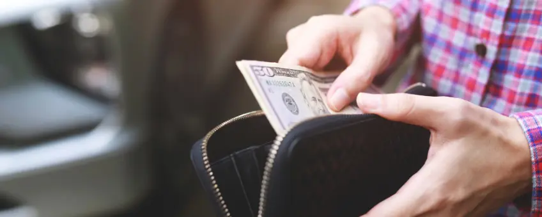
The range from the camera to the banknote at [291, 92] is 22.3 inches.
